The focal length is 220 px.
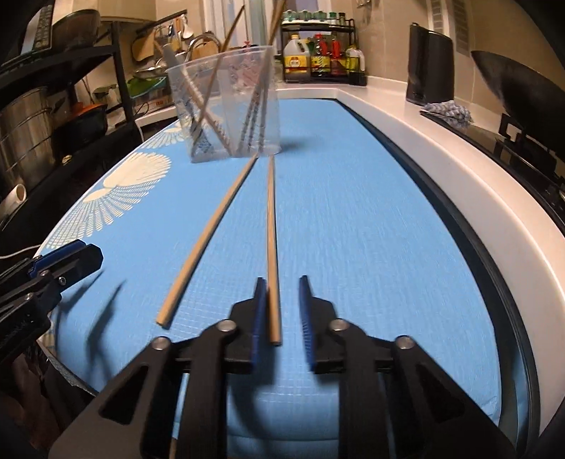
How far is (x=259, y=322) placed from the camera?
0.084m

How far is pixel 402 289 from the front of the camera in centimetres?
12.1

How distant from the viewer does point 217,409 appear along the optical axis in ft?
0.135

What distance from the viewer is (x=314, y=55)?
83.9cm

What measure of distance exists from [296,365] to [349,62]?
1.188m

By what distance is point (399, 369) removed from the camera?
54 millimetres

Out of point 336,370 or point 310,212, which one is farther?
point 310,212

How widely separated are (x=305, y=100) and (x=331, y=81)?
1.522 ft

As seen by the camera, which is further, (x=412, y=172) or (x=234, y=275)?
(x=412, y=172)

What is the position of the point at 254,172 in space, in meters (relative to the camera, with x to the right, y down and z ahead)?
(-0.033, -0.068, 0.253)

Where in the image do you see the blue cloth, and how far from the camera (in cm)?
(353, 230), 16.6 cm

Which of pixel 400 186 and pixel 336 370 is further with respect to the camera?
pixel 400 186

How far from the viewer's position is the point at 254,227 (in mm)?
176

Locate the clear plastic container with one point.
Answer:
(228, 105)

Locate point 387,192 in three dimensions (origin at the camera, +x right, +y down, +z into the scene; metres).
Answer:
(0.109, -0.039, 0.205)

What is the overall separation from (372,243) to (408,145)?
172 mm

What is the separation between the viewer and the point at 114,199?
24.6cm

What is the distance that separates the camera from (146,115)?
2.301ft

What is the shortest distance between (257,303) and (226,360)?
0.035 meters
